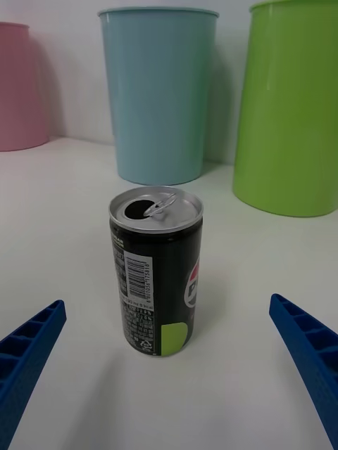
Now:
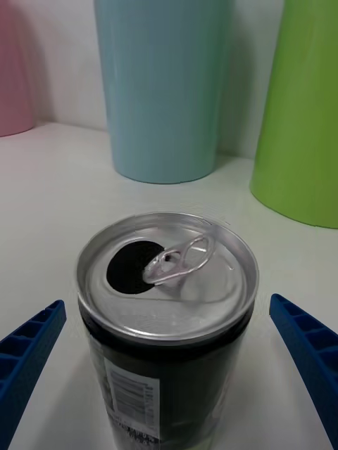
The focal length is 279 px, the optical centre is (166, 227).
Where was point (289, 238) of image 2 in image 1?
[257, 224]
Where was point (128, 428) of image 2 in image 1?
[135, 308]
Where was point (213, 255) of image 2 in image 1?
[180, 204]
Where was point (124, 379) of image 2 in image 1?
[134, 262]
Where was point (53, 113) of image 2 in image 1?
[63, 129]
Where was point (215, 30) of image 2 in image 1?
[198, 65]
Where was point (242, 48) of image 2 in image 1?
[223, 75]
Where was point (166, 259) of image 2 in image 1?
[156, 207]
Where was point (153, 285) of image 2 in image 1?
[149, 216]
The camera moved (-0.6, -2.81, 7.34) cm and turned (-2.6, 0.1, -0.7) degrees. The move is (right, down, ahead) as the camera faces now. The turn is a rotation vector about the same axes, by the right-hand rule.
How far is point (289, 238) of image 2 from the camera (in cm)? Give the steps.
Same point in image 1: (257, 224)
Lens distortion: small
Corrected for the turn = (257, 224) rotated by (2.6, -0.1, 0.7) degrees = (257, 212)
Parallax in x = 257 - 289 = -32 px
Pixels from centre = 257 - 166 = 91 px
Depth = (focal length × move right - pixels from centre × move ahead) / parallax = (279 × (-0.6) - 91 × 7.34) / (-32) = (-167.4 - 667.94) / (-32) = -835.34 / (-32) = 26.1 cm
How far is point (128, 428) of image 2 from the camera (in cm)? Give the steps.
Same point in image 1: (135, 308)
Lens distortion: too large to triangulate
Depth ≈ 9.4 cm
